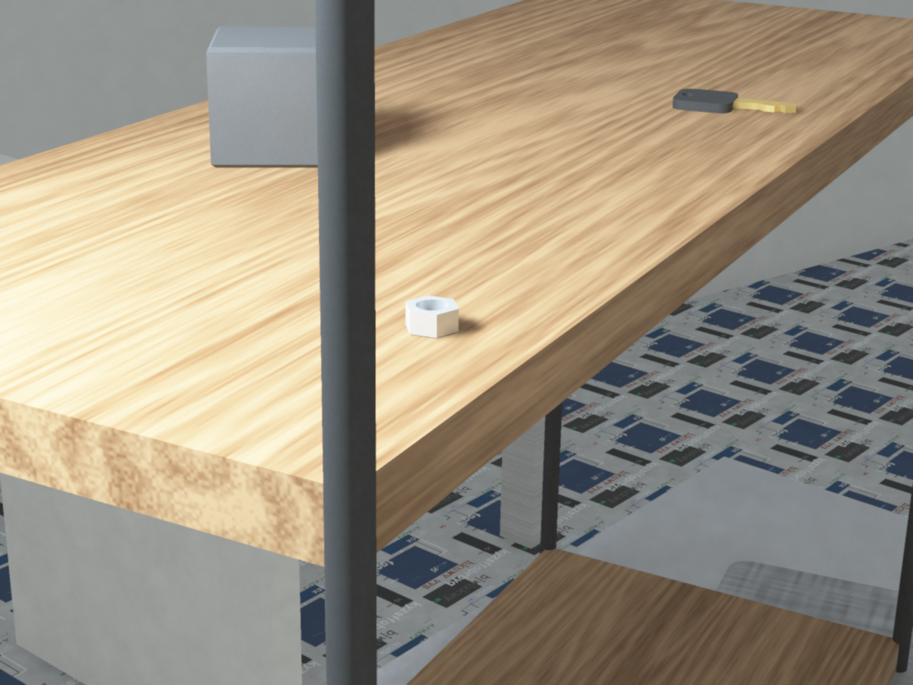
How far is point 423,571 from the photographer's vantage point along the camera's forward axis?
2681 millimetres

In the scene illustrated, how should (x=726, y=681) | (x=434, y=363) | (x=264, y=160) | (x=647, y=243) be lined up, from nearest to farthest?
(x=434, y=363) → (x=647, y=243) → (x=264, y=160) → (x=726, y=681)

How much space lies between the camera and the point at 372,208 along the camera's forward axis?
0.235 m

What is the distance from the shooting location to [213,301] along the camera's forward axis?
333 millimetres

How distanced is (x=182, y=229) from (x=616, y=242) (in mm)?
101

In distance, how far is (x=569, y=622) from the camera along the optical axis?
0.760m

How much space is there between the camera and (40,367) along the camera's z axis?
11.74 inches

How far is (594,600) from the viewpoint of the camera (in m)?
0.779

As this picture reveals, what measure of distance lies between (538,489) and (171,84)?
98.0 cm

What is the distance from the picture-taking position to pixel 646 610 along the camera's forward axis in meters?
0.772

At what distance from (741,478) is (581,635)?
22.7 cm

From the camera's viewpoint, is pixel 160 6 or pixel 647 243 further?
pixel 160 6

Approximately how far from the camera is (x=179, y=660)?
217.5cm

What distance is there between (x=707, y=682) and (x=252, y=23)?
242.3cm

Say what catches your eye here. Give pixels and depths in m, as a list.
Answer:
- key [724, 102]: 0.497 m
- nut [431, 317]: 0.313 m

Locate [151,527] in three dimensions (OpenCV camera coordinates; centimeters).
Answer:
(-40.3, 24.4, 213.4)

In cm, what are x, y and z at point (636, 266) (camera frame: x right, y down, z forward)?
(4.0, -1.7, 35.8)
